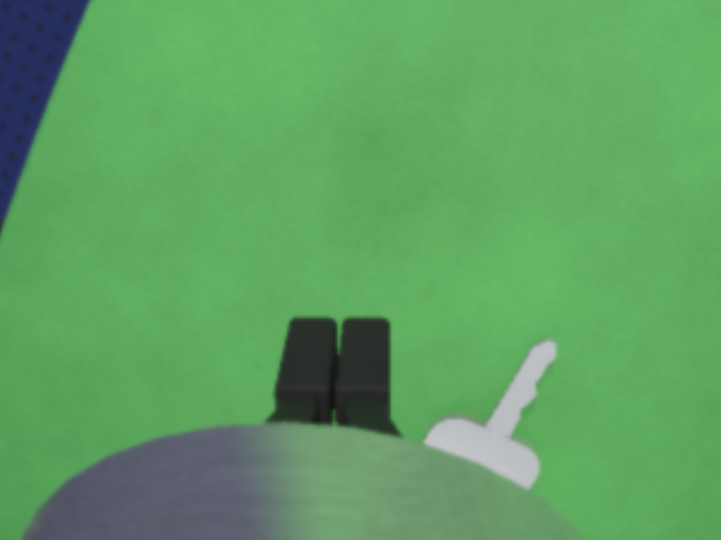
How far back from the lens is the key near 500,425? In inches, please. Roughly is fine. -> 7
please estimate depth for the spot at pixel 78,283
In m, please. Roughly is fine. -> 0.19
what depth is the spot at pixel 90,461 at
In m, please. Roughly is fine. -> 0.21
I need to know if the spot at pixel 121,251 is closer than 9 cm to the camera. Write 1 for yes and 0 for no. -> 0
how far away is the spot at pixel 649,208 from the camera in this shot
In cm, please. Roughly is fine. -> 16
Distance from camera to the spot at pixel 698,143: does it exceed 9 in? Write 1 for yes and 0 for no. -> 0
